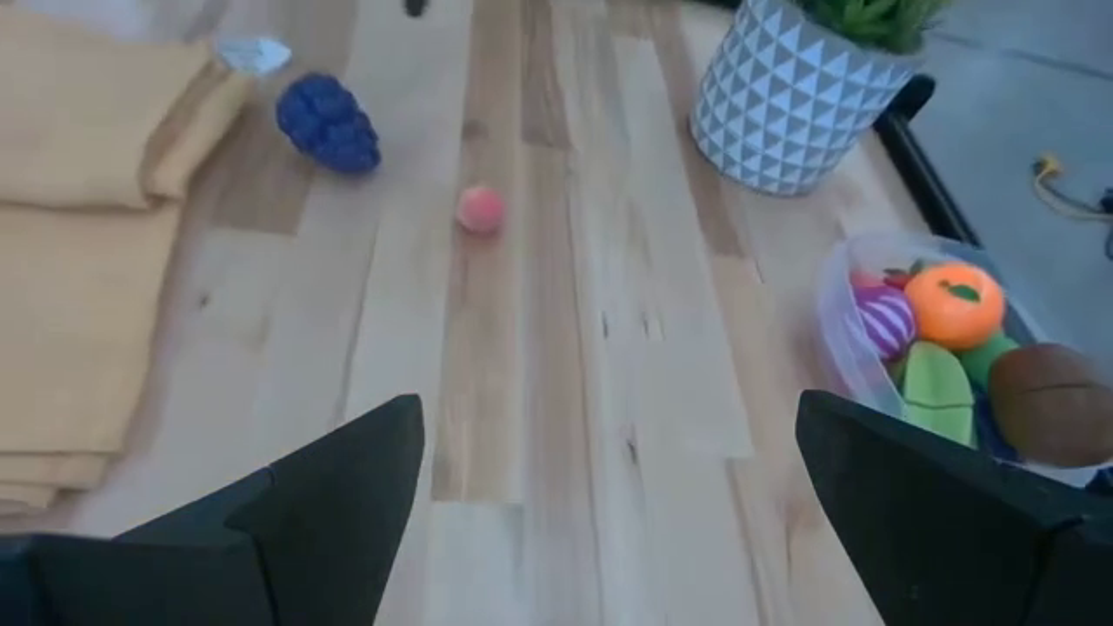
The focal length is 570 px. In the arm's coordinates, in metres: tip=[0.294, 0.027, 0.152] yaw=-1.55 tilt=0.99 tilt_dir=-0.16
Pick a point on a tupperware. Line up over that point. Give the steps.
Tupperware: pixel (868, 355)
Where the gripper would land: (479, 576)
Gap right in the image ≈ 0.194 m
Gap up in the image ≈ 0.110 m
Image right, in the arm's axes = (cos(yaw), sin(yaw)) = (cos(-1.55), sin(-1.55)) = (0.021, -1.000)
Image up, in the arm's axes = (-sin(yaw), cos(yaw)) = (1.000, 0.021)
Move = gap right × image right + gap up × image up = 0.194 × (0.021, -1.000) + 0.110 × (1.000, 0.021) = (0.114, -0.192) m
Target = tip + move = (0.294, 0.027) + (0.114, -0.192) = (0.408, -0.165) m
Distance to move = √(0.114² + (-0.192)²) = 0.223 m
Lined up before moving (within 0.02 m)? 0.223 ≥ 0.02, so no
